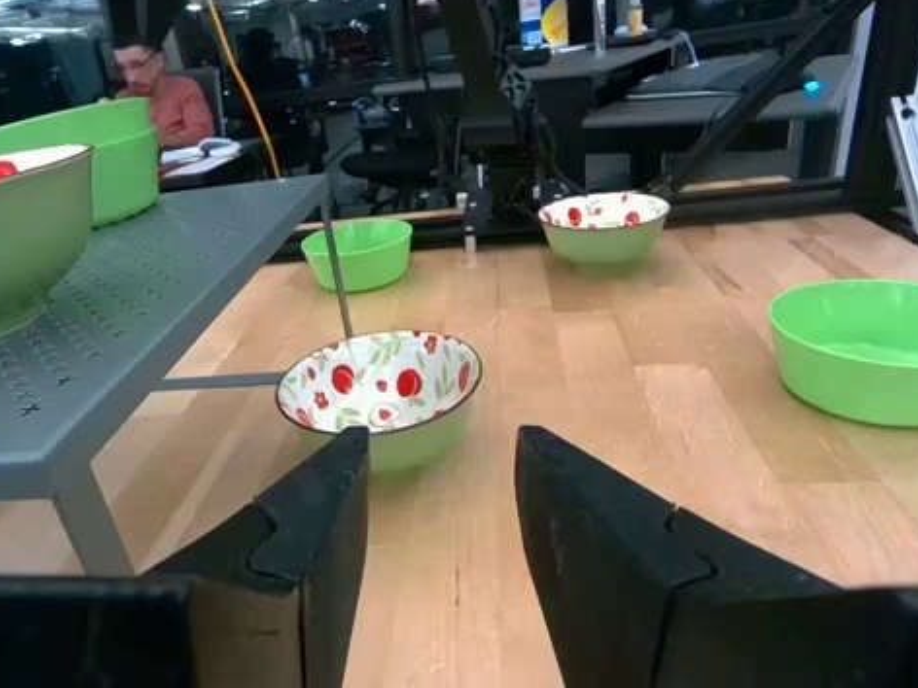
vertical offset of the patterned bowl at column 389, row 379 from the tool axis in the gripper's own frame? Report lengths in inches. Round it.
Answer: Down 4 inches.
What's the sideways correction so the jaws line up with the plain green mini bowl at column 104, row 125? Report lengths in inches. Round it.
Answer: Left 8 inches.
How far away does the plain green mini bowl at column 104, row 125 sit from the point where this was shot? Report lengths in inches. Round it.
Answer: 17 inches.
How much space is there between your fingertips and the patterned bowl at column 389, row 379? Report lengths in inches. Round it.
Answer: 12 inches.
